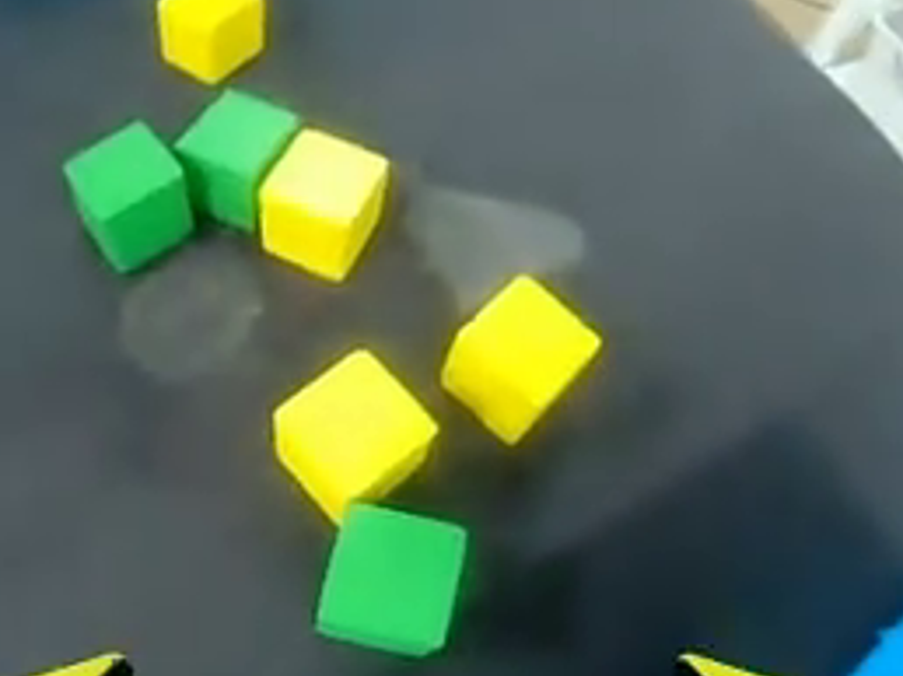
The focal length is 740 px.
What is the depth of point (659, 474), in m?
0.22
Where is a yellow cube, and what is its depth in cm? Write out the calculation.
Pixel: (355, 432)
Opposite edges: (314, 384), (392, 487)
Size in the image = sqrt((392 - 314)^2 + (487 - 384)^2) = 129 px
True size: about 3.2 cm
Distance from the camera = focal length * true size / size in the image = 740 * 3.2 / 129 = 18.4 cm
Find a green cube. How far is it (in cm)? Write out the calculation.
Pixel: (393, 565)
Opposite edges: (377, 650), (407, 513)
Size in the image = sqrt((407 - 377)^2 + (650 - 513)^2) = 140 px
True size: about 3.3 cm
Distance from the camera = focal length * true size / size in the image = 740 * 3.3 / 140 = 17.4 cm
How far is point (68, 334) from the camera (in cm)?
21.1
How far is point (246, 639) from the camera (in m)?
0.18
